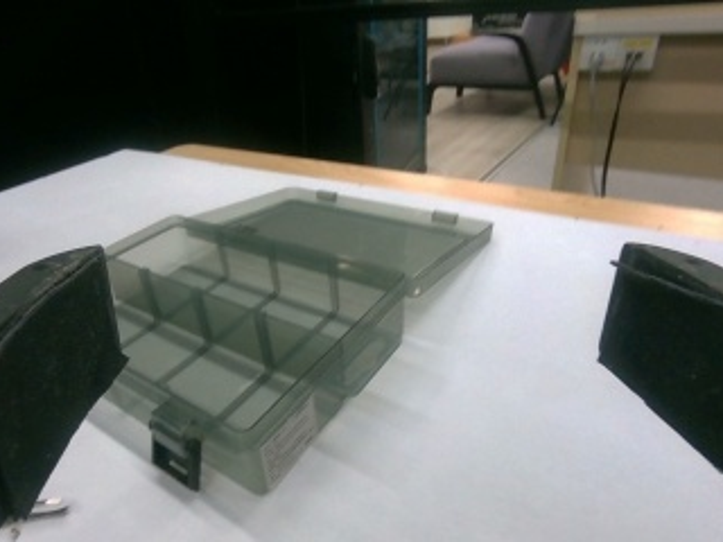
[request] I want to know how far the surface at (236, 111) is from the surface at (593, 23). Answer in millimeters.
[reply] Best guess: 954mm.
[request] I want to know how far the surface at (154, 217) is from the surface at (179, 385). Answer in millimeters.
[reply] Best guess: 256mm.
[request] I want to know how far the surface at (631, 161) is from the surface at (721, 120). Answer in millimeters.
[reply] Best guess: 213mm.
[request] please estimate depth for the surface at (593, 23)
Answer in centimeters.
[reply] 131.9cm or so.
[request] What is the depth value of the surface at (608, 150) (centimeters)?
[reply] Somewhere near 143.2cm.
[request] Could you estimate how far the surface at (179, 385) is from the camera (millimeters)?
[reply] That's 259mm.
